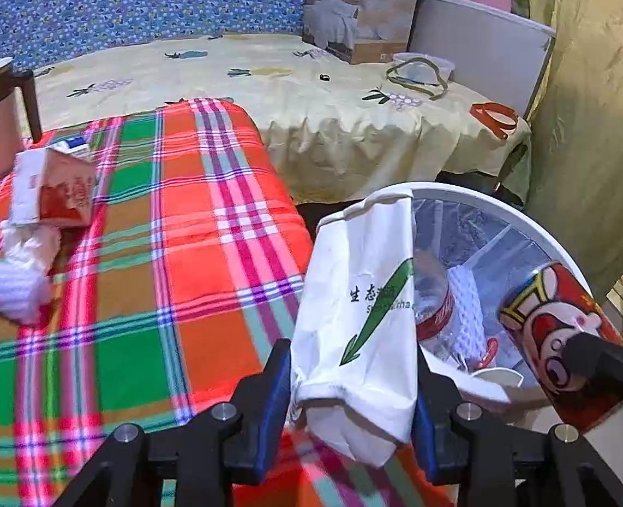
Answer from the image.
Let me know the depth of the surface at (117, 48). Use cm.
98.4

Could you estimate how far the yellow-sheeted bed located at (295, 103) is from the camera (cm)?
64.7

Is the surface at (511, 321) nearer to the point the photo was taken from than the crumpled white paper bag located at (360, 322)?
no

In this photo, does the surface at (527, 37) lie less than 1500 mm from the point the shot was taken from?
yes

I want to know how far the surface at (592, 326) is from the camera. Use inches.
4.4

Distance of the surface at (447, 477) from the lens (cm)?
5.9

